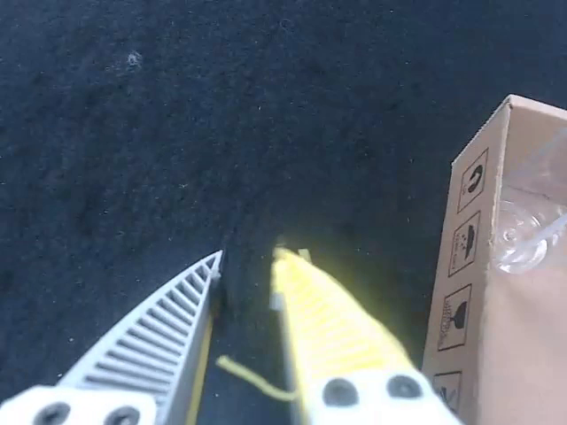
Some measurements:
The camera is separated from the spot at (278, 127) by 22.3 cm.
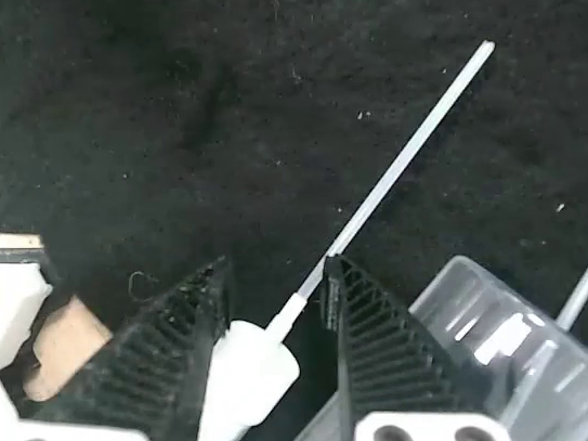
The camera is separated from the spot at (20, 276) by 14.1 cm.
